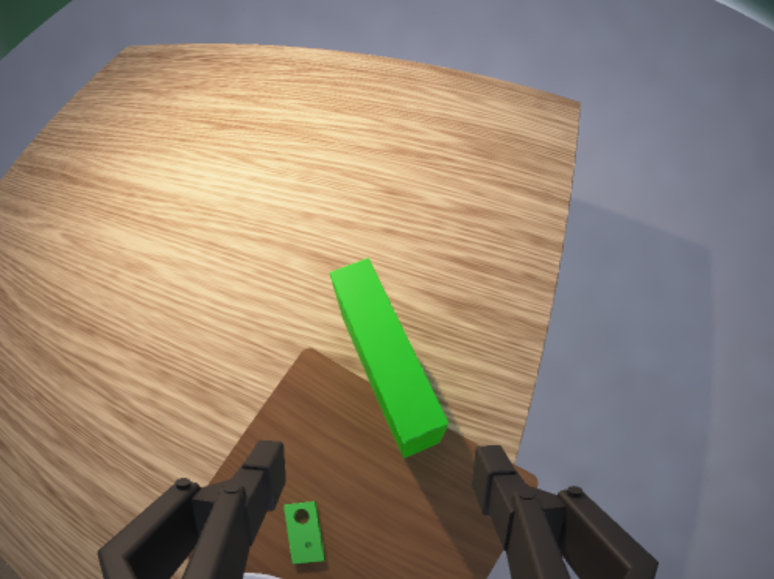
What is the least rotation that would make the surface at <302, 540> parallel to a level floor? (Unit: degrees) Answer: 4
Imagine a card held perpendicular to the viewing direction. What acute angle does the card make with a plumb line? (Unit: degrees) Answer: 61
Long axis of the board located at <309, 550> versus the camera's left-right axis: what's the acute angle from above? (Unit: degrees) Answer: 80
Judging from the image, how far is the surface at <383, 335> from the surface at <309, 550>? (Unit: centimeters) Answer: 22
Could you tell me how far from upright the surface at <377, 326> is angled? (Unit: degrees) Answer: 90
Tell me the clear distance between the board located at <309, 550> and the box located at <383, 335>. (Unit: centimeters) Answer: 10
